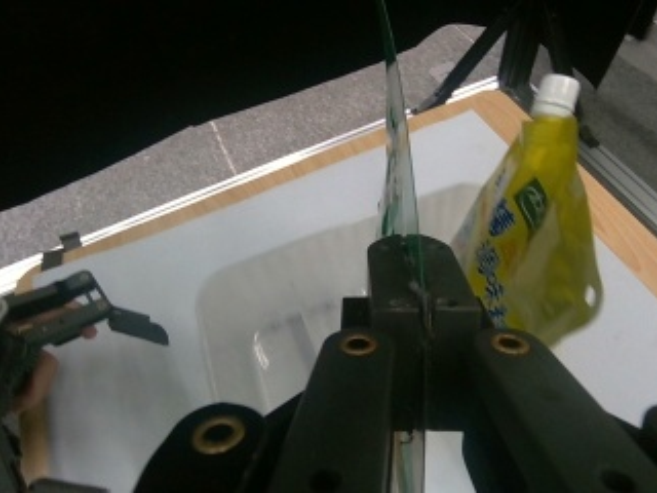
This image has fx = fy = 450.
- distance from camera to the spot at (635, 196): 118.4 cm
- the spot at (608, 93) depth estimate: 141.5 cm
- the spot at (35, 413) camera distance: 38.4 cm
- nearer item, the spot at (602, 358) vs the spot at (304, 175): the spot at (602, 358)
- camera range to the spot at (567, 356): 34.5 cm
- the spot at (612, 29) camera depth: 108.5 cm
